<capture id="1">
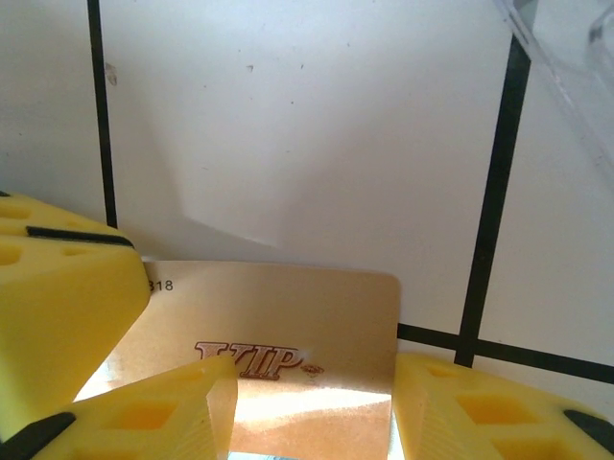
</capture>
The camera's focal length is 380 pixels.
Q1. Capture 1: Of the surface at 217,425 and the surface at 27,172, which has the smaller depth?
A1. surface at 217,425

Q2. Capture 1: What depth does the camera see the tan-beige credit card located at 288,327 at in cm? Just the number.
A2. 9.7

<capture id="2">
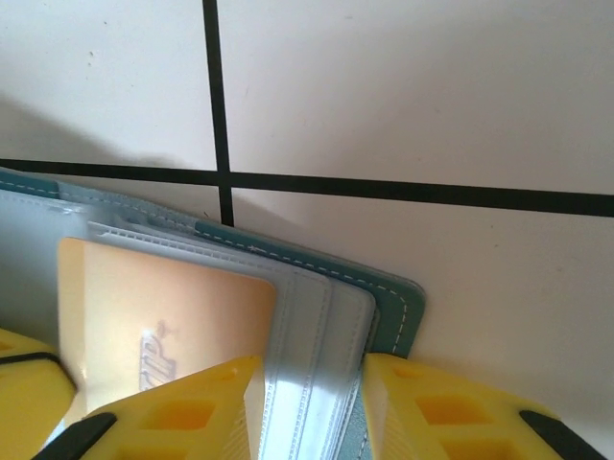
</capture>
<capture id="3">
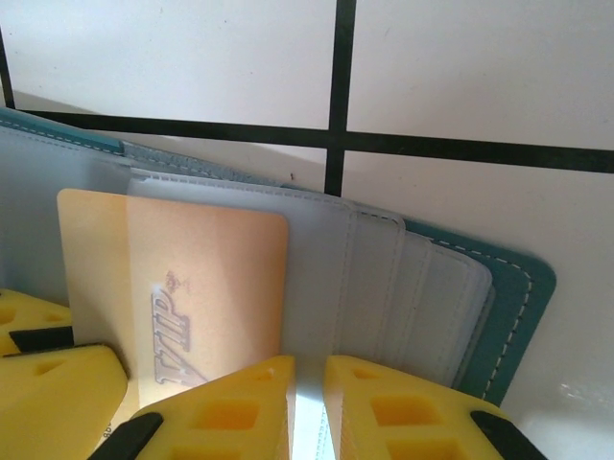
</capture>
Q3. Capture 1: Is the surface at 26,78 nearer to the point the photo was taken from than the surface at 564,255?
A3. No.

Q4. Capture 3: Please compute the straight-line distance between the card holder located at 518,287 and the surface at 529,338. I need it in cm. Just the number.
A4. 1.1

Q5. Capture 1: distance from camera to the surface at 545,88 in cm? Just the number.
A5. 6.8

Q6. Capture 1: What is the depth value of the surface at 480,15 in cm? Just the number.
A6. 6.9

